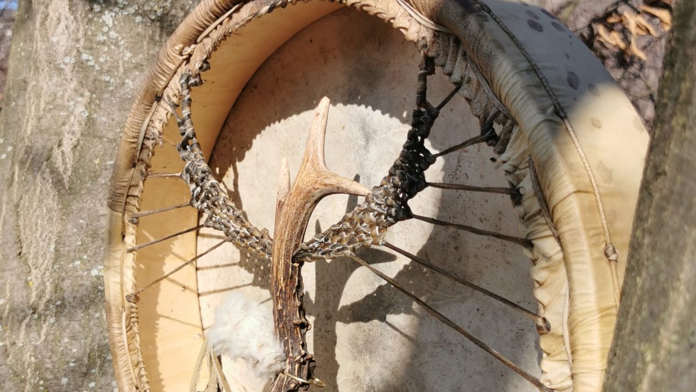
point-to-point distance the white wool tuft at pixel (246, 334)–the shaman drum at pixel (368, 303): 8.6 cm
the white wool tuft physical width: 4.6 cm
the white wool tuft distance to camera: 65.1 cm
